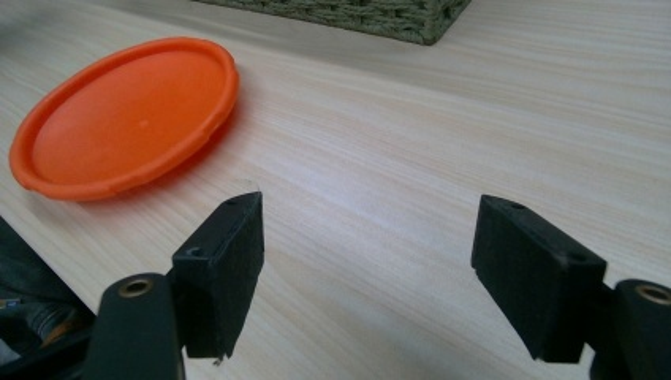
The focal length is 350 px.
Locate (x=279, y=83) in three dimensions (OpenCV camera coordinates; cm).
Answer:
(-4.0, -7.7, 24.7)

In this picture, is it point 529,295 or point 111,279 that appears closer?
point 529,295

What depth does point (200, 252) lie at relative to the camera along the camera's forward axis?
0.224 feet

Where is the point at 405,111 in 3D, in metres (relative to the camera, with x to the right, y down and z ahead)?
(0.043, -0.047, 0.207)

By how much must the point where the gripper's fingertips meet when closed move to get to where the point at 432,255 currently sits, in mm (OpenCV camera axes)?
(35, 23, 40)

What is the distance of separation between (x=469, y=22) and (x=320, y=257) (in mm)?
204

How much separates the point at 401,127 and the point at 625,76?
12.8 centimetres

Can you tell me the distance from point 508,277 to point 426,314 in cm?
6.2

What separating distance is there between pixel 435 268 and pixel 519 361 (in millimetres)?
44

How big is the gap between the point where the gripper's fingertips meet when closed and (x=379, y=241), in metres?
0.053

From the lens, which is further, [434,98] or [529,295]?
[434,98]

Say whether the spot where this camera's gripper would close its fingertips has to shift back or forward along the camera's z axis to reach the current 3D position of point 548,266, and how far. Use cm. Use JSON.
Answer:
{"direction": "back", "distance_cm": 4.3}

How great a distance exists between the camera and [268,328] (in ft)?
0.482

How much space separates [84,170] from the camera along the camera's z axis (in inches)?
8.36

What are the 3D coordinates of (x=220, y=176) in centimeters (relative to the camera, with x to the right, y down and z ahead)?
(-6.8, -0.8, 20.4)

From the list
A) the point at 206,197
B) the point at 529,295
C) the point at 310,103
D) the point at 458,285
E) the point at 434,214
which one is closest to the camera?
the point at 529,295

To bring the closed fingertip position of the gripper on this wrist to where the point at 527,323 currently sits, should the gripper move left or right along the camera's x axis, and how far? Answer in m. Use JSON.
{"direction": "right", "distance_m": 0.034}

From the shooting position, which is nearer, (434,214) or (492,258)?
(492,258)

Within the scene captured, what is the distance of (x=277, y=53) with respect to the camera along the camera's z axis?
0.270 m

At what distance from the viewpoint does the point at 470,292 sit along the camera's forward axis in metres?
0.141

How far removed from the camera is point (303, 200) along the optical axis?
183 mm

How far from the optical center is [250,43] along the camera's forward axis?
0.286 m

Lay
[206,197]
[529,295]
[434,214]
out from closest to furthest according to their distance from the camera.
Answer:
[529,295] < [434,214] < [206,197]

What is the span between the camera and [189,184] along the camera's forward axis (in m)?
0.204

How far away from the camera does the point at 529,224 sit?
80mm

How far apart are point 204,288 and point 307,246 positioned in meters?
0.101

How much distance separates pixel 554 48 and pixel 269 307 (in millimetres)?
229
